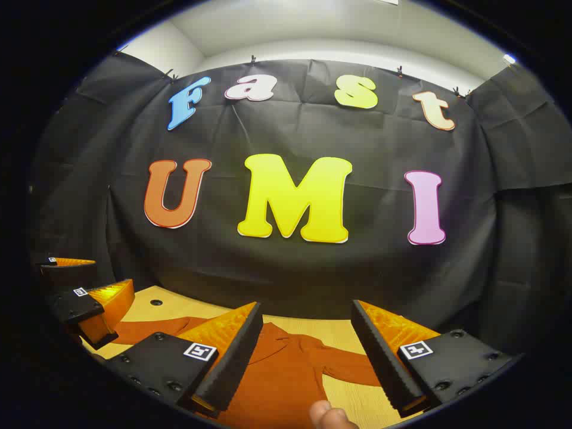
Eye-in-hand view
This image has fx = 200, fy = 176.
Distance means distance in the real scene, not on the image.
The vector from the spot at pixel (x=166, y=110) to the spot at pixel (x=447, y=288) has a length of 169.4 cm.
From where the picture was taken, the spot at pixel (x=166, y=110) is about 75.4 cm away.
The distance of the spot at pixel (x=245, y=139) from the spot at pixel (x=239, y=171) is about 15.1 cm.
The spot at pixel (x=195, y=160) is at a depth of 68.6 cm.
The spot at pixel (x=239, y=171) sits 66.8 cm from the camera.
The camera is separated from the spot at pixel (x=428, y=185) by 59.2 cm.
